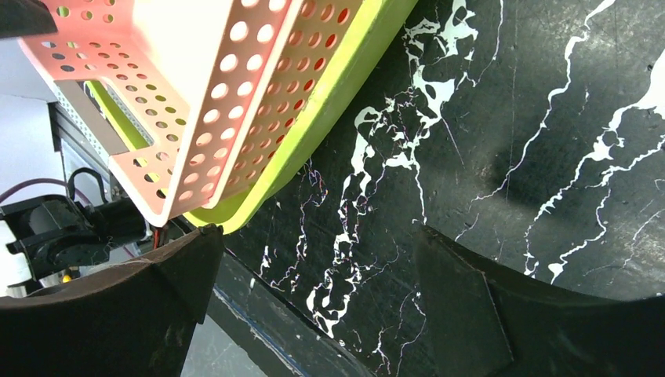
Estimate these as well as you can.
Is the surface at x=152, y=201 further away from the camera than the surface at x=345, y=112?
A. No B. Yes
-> A
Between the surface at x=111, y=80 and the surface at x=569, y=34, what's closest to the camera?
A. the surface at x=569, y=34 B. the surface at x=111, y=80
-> A
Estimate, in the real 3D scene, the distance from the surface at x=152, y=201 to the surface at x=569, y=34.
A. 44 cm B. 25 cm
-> B
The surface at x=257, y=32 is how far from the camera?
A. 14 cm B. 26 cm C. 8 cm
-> A
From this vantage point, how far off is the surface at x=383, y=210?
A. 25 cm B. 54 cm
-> A
